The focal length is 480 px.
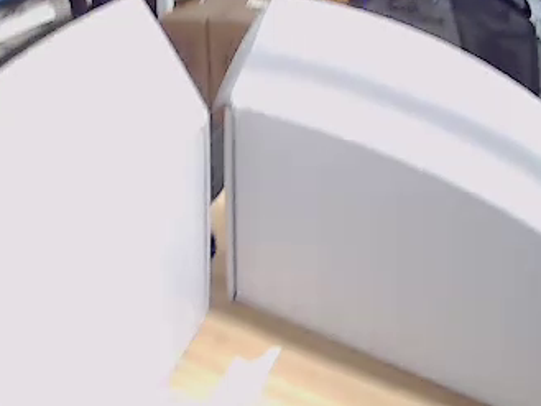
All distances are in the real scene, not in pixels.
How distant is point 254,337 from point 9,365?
0.803ft

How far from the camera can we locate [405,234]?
268 millimetres

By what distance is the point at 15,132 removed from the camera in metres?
0.153

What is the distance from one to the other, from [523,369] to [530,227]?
0.144 metres

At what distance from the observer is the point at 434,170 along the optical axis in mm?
232

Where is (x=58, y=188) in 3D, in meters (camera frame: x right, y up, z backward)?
(-0.086, 0.009, -0.176)

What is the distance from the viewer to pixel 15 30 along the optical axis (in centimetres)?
127.2

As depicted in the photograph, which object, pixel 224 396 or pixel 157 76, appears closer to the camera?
pixel 157 76

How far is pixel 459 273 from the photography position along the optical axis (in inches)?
10.41

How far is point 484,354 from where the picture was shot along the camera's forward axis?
0.298 metres

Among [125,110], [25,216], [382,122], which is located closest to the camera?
[25,216]

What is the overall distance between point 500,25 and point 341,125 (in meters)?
1.376

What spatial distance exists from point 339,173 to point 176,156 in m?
0.091

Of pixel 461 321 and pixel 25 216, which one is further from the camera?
pixel 461 321

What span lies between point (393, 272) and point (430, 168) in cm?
8.9

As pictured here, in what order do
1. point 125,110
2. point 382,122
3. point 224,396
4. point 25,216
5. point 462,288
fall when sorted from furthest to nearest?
point 224,396 > point 462,288 > point 382,122 > point 125,110 > point 25,216

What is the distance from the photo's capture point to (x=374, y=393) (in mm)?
345

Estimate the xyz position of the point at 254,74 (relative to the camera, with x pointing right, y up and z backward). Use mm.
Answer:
(-8, 78, -264)

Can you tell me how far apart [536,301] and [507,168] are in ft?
0.303

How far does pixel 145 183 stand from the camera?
0.233 meters

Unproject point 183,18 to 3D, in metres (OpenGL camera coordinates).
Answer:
(-0.334, 0.819, -1.767)

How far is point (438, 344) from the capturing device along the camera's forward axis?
318mm

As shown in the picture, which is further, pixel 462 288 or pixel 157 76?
pixel 462 288
